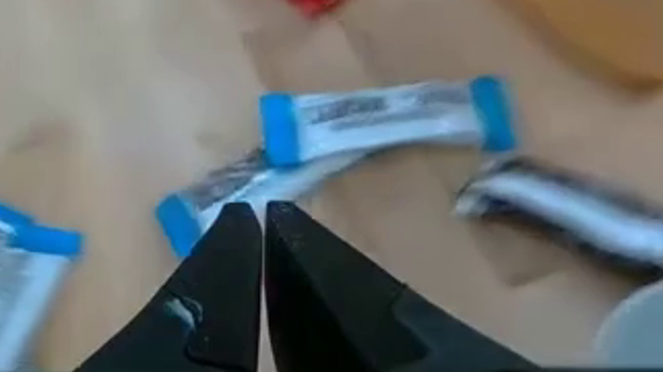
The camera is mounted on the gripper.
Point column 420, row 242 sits ten inches from the camera.
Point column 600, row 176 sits ten inches from the camera.
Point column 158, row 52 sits twelve inches from the camera.
